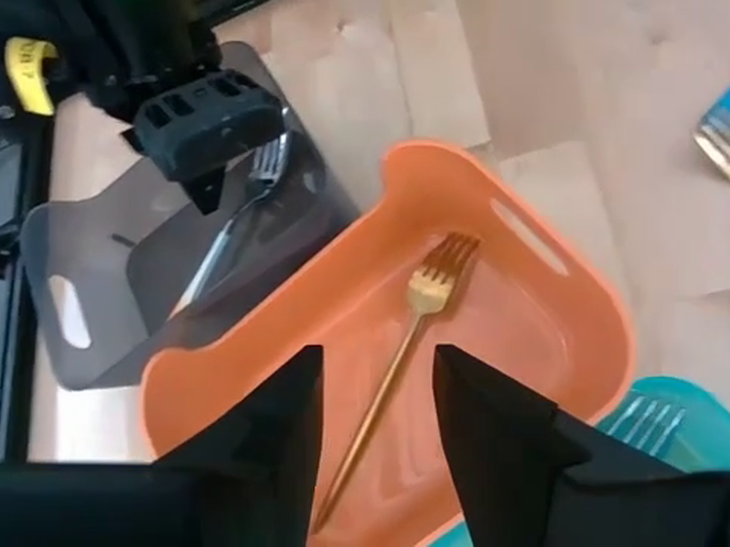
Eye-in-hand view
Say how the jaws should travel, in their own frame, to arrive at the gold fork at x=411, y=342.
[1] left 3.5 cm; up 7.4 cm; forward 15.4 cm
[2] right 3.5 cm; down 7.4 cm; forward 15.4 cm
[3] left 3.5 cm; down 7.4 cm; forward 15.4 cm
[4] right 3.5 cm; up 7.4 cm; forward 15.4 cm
2
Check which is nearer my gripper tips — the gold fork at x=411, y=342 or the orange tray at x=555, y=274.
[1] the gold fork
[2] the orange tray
2
